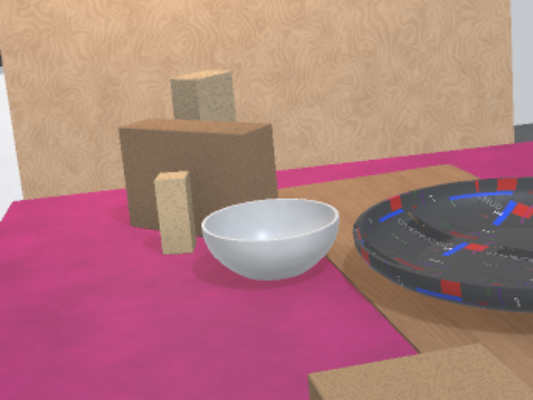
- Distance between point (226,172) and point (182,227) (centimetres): 6.1 centimetres
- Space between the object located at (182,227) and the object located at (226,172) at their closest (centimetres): 1.6 centimetres
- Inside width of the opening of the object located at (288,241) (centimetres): 10.4 centimetres
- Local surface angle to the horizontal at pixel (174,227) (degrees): 90°
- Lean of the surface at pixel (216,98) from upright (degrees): 0°
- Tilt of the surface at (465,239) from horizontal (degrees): 2°
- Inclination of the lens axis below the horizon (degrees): 16°
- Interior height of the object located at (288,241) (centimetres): 3.7 centimetres
